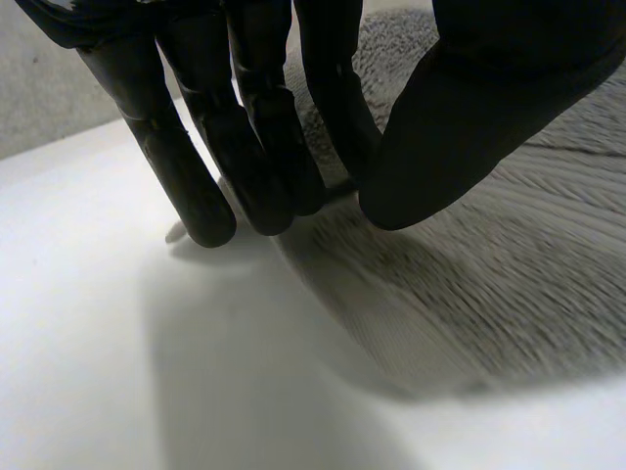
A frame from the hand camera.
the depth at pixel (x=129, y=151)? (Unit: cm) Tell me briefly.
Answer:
It's roughly 40.0 cm from the lens.
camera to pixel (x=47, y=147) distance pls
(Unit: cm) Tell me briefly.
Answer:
Roughly 52.2 cm.
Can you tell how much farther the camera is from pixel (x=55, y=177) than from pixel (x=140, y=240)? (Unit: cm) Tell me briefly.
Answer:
by 14.7 cm
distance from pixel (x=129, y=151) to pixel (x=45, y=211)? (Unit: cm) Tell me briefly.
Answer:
Estimated: 11.7 cm.
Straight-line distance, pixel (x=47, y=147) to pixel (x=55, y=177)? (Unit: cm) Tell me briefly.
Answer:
18.5 cm or so.
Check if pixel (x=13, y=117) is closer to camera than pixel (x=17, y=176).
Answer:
No.
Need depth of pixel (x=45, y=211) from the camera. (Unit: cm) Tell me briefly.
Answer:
About 30.9 cm.
